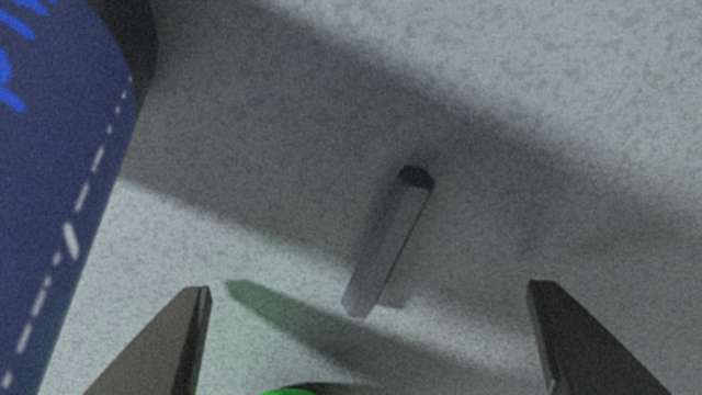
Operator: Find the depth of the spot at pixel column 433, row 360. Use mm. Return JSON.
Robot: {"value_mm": 164}
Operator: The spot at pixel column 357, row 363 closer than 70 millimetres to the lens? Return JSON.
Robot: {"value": false}
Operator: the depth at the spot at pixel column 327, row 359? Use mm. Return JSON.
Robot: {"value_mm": 164}
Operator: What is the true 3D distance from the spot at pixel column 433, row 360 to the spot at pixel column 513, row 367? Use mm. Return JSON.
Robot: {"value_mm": 20}
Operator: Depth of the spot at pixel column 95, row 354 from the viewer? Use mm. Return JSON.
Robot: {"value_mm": 163}
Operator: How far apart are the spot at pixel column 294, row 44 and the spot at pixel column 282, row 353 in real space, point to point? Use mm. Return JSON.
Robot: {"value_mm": 84}
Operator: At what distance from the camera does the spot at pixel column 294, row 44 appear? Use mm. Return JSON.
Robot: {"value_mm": 104}
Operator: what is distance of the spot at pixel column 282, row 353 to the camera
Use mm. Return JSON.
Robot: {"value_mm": 162}
